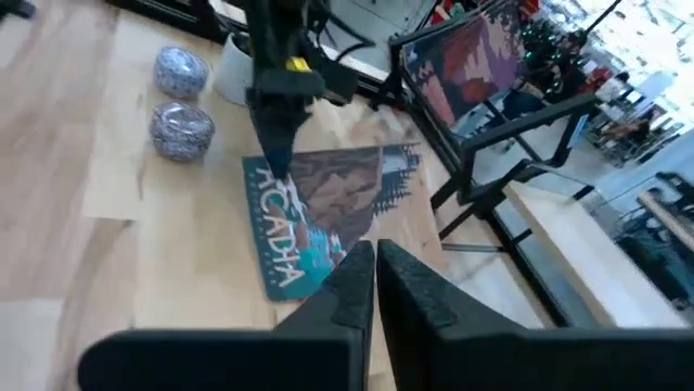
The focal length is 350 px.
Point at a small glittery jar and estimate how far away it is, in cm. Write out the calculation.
Location: (181, 126)
Edges: (171, 159), (189, 105)
Size in pixels = sqrt((189 - 171)**2 + (159 - 105)**2) = 57 px
Physical size ~ 6.2 cm
Depth = focal length * physical size / size in pixels = 350 * 6.2 / 57 = 38.1 cm
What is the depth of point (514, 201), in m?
0.42
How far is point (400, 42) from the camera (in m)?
0.63
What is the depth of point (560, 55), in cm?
336.2
